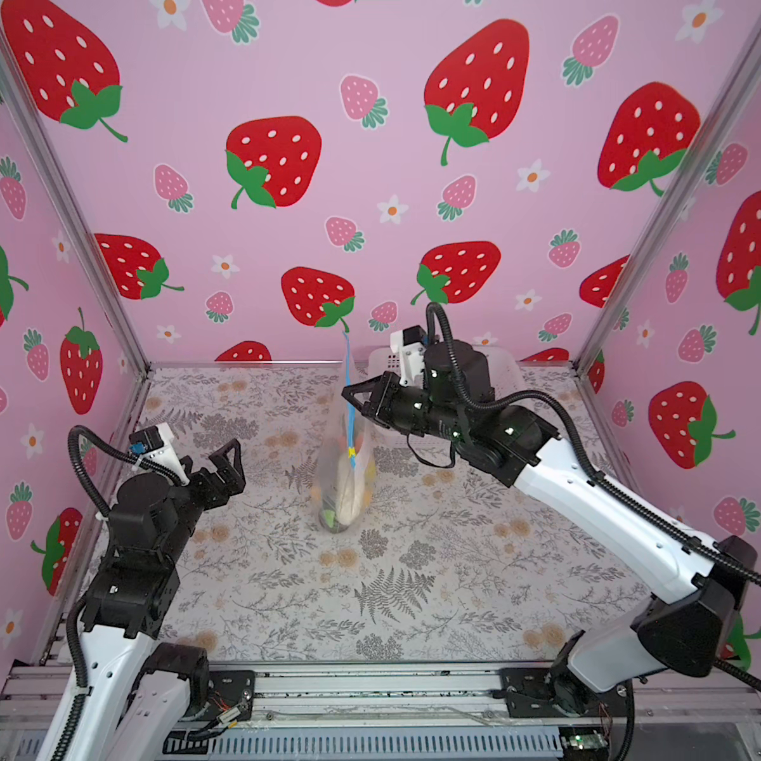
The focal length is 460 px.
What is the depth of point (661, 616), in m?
0.445
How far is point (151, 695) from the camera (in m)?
0.607
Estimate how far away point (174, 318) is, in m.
1.154
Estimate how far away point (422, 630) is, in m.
0.824
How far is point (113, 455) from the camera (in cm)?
57.4
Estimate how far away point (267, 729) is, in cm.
72.9
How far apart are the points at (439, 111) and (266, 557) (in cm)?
88.3
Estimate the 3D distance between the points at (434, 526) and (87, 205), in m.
0.965
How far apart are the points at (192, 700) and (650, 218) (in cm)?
122.6
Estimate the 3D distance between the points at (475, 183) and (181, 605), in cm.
98.7
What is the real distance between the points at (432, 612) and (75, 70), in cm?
110.5
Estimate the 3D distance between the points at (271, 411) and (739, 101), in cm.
105.4
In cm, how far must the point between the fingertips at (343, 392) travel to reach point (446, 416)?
18.4
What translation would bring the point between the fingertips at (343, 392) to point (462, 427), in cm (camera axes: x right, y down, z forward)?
13.7, 4.6, -15.7
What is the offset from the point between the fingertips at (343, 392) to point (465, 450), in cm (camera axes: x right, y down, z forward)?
14.1, 7.4, -15.7
